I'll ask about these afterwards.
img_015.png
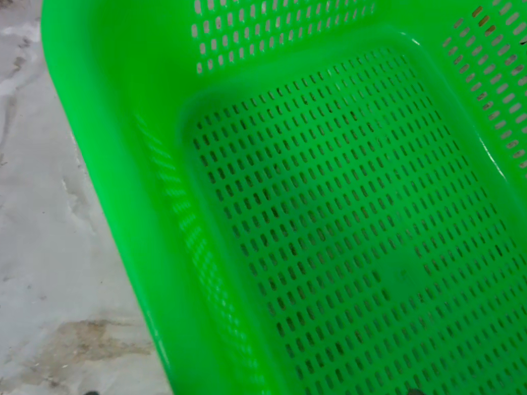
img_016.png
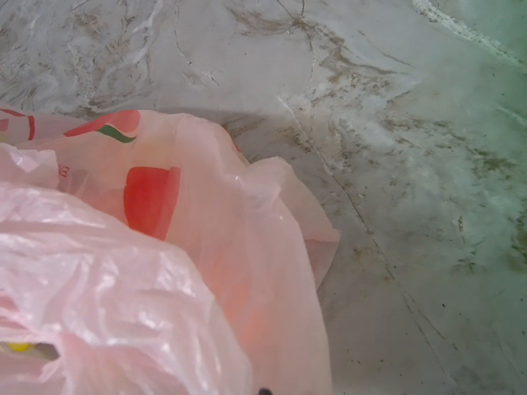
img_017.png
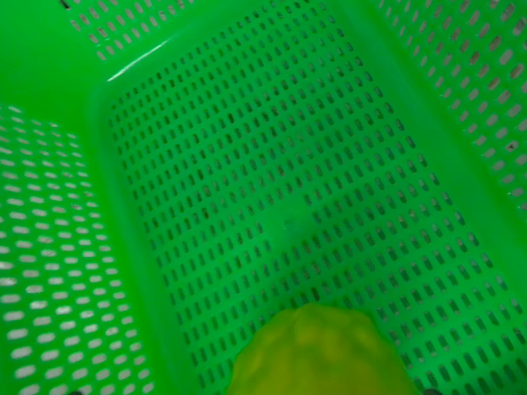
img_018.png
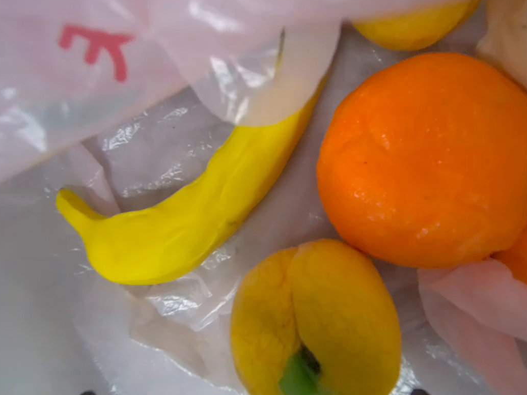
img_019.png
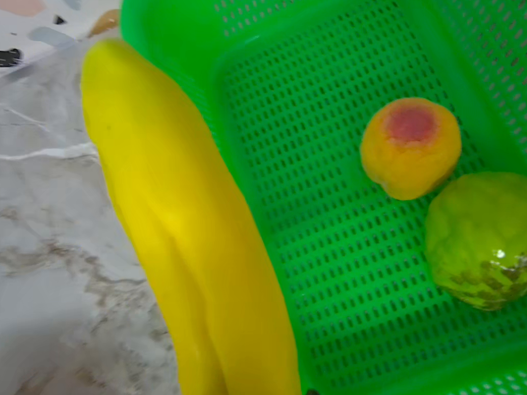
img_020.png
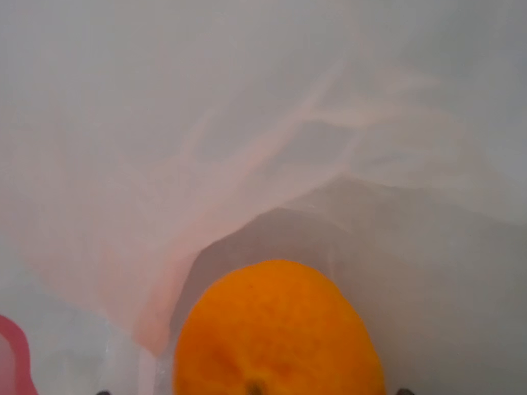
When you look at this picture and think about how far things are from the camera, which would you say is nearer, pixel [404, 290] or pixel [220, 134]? pixel [404, 290]
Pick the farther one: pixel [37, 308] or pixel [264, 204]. pixel [37, 308]
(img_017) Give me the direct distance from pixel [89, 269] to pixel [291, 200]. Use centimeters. 11.7
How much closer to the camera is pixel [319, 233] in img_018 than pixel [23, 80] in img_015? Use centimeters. 5.3
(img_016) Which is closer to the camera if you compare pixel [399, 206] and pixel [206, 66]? pixel [399, 206]
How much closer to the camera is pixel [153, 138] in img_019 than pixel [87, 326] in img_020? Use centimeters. 9.8
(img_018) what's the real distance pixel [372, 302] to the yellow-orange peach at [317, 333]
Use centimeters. 2.2
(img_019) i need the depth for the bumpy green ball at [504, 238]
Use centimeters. 17.9
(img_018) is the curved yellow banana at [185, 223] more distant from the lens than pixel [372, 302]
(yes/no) Yes.
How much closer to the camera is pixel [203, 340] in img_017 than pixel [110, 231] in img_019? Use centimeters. 12.4
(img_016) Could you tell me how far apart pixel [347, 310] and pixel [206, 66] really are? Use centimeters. 24.6
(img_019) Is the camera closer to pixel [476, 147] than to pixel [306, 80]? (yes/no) Yes.
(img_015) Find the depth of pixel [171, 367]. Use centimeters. 9.5
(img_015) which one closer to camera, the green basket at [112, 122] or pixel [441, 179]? green basket at [112, 122]
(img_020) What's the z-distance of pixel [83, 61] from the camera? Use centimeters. 22.9
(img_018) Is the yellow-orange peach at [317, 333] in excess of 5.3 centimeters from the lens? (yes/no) Yes.
